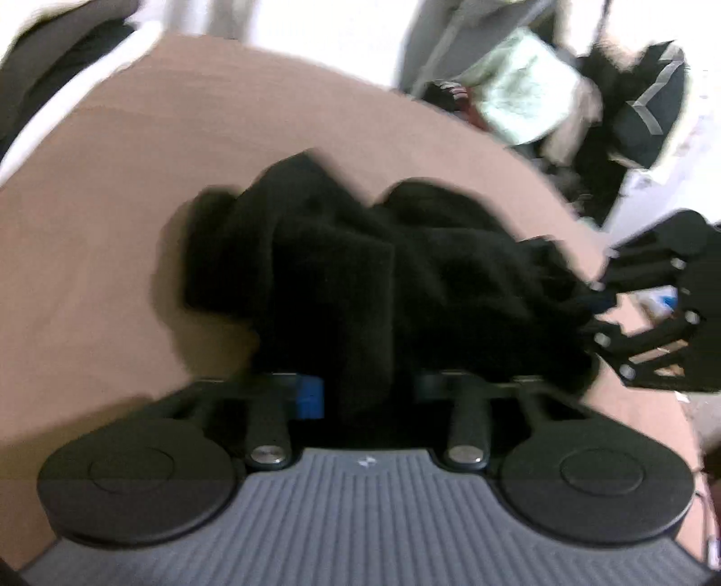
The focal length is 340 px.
the spot at pixel 285,37 vs the spot at pixel 417,460 farther: The spot at pixel 285,37
measured depth of the spot at pixel 490,107: 1044 mm
the spot at pixel 260,20 depth from viewpoint: 585 mm
the spot at pixel 299,11 or the spot at pixel 495,32 farther away: The spot at pixel 495,32
distance camera to the spot at pixel 363,22: 673 mm
